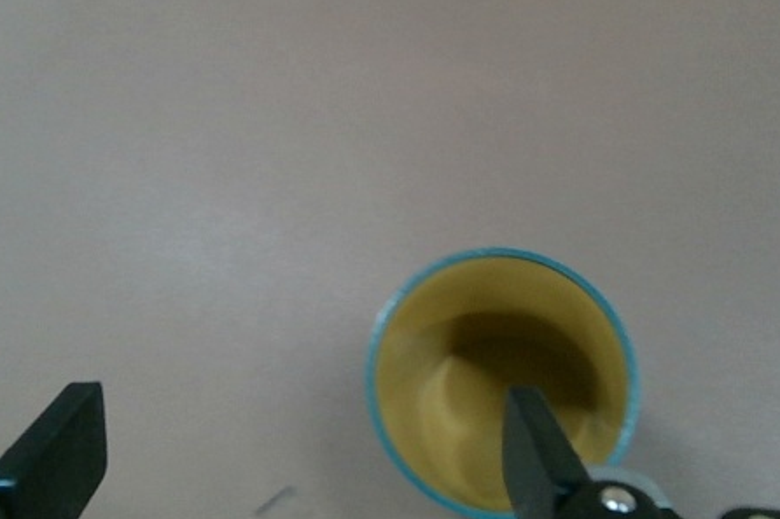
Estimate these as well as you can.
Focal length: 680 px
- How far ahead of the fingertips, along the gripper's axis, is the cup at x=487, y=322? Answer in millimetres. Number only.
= 120
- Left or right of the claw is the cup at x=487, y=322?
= right
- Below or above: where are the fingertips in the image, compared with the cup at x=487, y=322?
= below
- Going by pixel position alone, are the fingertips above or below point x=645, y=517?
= above
